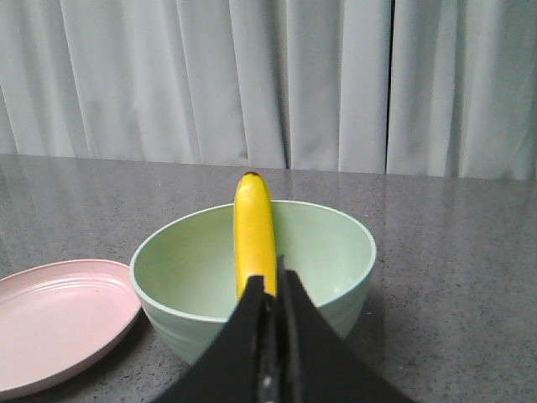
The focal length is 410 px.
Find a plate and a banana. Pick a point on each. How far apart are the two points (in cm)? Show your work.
Plate: at (68, 311), depth ≈ 43.8 cm
Banana: at (252, 211), depth ≈ 39.8 cm
Gap across the image ≈ 22.2 cm
Depth gap = 43.8 − 39.8 = 4.0 cm
Total distance = √(gap across the image² + depth gap²) = √(22.2² + 4.0²) = 22.6 cm
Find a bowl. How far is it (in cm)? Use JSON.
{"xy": [181, 266], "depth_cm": 40.3}
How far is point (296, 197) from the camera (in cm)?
70.7
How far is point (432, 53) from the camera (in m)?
0.704
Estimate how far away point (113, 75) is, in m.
0.932
